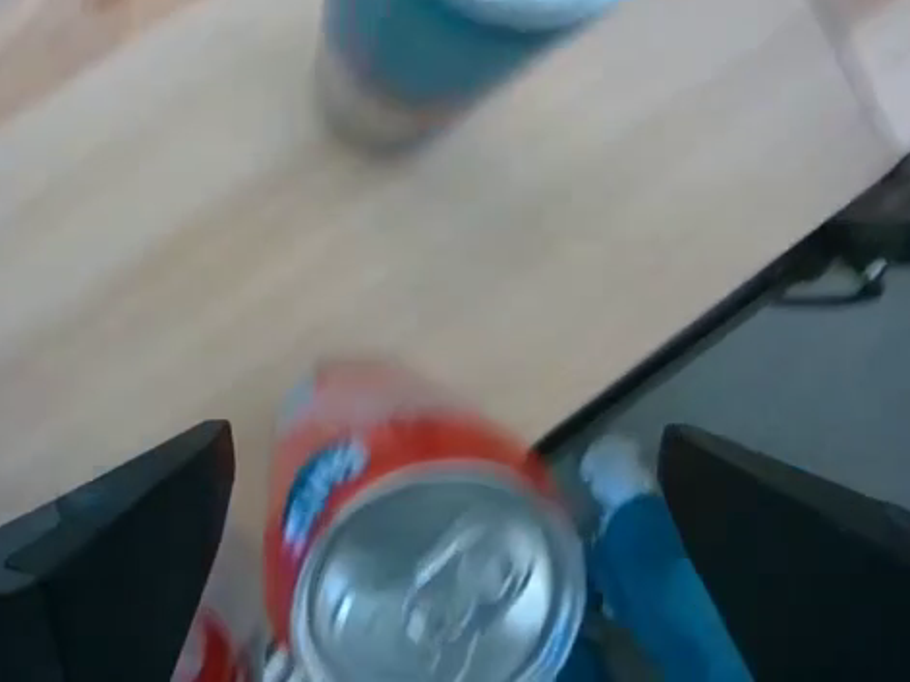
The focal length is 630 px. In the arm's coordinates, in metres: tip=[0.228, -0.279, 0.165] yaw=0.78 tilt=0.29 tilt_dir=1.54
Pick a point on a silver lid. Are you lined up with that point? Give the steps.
Silver lid: pixel (435, 568)
Spot straight below the gripper: (449, 449)
Error right in the picture: about -0.003 m
Error up in the picture: about -0.021 m
Picture right, in the arm's axes = (cos(yaw), sin(yaw)) = (cos(0.78), sin(0.78)) = (0.711, 0.703)
Picture up, in the arm's axes = (-sin(yaw), cos(yaw)) = (-0.703, 0.711)
Move = error right * picture right + error up * picture up = -0.003 * (0.711, 0.703) + (-0.021) * (-0.703, 0.711) = (0.013, -0.017) m
Goal = tip + move = (0.228, -0.279) + (0.013, -0.017) = (0.241, -0.296) m
Length of the move = sqrt(0.013^2 + (-0.017)^2) = 0.021 m
Lined up (within 0.02 m)? 0.021 >= 0.02, so no
